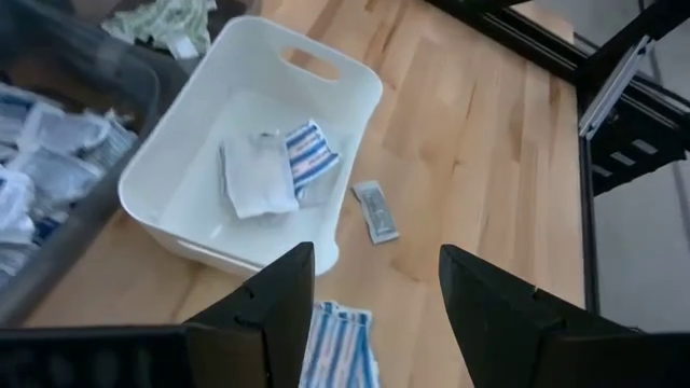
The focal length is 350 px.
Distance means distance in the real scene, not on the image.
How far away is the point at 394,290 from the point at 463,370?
0.299 ft

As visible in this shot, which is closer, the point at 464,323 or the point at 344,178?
the point at 464,323

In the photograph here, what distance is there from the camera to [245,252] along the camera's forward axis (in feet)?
0.925

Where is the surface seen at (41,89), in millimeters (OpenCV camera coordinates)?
(-253, -89, 285)

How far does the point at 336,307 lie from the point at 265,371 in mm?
236

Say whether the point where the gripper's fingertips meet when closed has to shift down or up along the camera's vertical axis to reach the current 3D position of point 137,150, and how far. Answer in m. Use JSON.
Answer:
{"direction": "up", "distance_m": 0.051}

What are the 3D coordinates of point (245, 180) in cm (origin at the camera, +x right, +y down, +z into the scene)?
(-8.4, -1.4, 28.6)

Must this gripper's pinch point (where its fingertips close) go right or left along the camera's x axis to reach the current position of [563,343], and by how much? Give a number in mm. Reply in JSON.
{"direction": "right", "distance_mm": 24}

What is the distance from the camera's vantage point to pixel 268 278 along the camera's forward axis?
3.14 inches

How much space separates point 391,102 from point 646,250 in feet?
6.634

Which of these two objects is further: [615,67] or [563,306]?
[615,67]

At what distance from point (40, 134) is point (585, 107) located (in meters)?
0.668

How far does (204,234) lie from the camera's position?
0.278 metres

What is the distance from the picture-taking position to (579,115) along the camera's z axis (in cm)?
53.7

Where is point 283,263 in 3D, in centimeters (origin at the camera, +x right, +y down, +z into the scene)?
(-1.7, 1.7, 8.9)

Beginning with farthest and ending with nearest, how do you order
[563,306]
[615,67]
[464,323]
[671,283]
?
[671,283]
[615,67]
[464,323]
[563,306]

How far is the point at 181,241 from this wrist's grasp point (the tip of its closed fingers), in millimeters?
153

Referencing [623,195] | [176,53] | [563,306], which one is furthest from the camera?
[623,195]

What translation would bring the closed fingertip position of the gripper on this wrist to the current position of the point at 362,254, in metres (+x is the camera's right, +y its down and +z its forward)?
(0.003, 0.034, 0.211)

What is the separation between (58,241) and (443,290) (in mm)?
257

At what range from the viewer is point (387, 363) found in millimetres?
286

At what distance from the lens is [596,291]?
0.392 meters

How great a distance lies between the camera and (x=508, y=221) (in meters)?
0.396

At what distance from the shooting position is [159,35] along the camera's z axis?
33.2cm

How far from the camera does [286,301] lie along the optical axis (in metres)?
0.073

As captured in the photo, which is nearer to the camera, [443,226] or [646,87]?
[443,226]

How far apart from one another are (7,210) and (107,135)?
0.085 m
